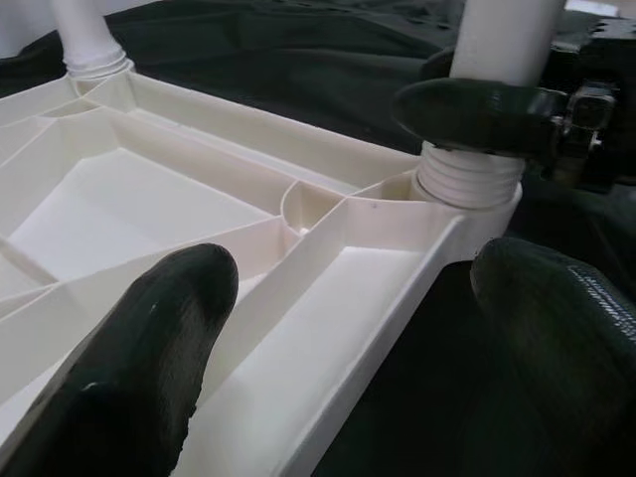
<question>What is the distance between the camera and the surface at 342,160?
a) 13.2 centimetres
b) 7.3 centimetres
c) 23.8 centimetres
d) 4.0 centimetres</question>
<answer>c)</answer>
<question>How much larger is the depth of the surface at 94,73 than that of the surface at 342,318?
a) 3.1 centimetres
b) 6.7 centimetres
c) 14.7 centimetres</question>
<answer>c)</answer>
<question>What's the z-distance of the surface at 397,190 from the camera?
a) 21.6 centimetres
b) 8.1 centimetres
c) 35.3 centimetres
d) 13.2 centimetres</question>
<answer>a)</answer>
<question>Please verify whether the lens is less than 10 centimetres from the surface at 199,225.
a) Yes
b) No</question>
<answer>b)</answer>
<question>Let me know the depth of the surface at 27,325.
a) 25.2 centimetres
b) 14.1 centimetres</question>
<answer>b)</answer>
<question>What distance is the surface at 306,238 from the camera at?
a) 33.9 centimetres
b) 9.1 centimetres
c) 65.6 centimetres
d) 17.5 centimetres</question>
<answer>d)</answer>
